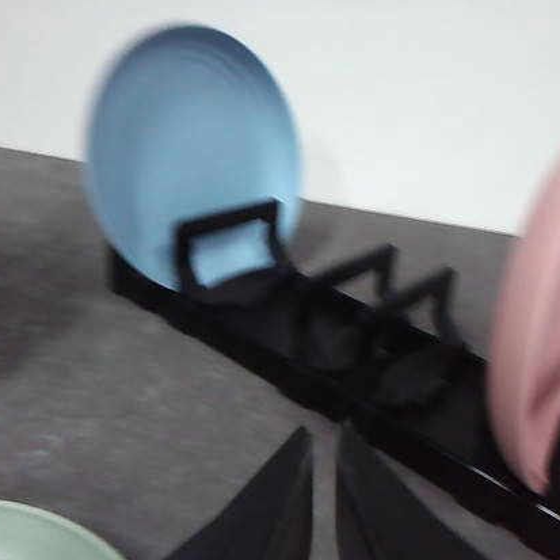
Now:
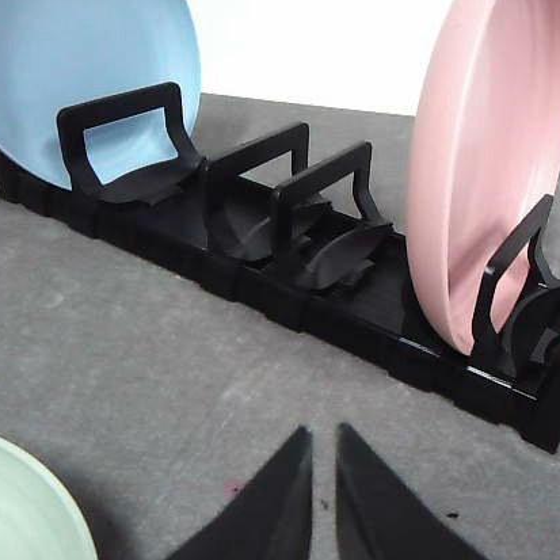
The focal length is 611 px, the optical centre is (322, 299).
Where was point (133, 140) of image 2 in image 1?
[233, 246]
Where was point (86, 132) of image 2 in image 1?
[193, 238]
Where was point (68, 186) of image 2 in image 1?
[171, 286]
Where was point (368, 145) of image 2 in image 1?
[450, 271]
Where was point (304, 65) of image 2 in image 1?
[391, 179]
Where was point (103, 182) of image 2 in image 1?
[201, 284]
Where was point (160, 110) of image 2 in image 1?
[260, 220]
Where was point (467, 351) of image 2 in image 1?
[537, 489]
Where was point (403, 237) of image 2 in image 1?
[480, 362]
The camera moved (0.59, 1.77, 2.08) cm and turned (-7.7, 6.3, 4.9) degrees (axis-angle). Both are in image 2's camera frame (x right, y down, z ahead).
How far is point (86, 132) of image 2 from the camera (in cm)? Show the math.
In image 1: (193, 238)
Lens distortion: small
Without the rotation = (193, 238) rotated by (7.7, -6.3, -4.9) degrees = (108, 165)
Disparity in y = 165 - 132 = 33 px
Pixels from centre = 165 - 299 = -134 px
Depth = (focal length * move down - pixels from centre * move ahead) / disparity = (611 * 1.77 - (-134) * 2.08) / 33 = (1081.47 - (-278.72)) / 33 = 1360.19 / 33 = 41.2 cm
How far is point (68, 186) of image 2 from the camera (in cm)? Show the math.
In image 1: (171, 286)
Lens distortion: small
Without the rotation = (171, 286) rotated by (7.7, -6.3, -4.9) degrees = (91, 218)
Disparity in y = 218 - 186 = 32 px
Pixels from centre = 218 - 299 = -81 px
Depth = (focal length * move down - pixels from centre * move ahead) / disparity = (611 * 1.77 - (-81) * 2.08) / 32 = (1081.47 - (-168.48)) / 32 = 1249.95 / 32 = 39.1 cm
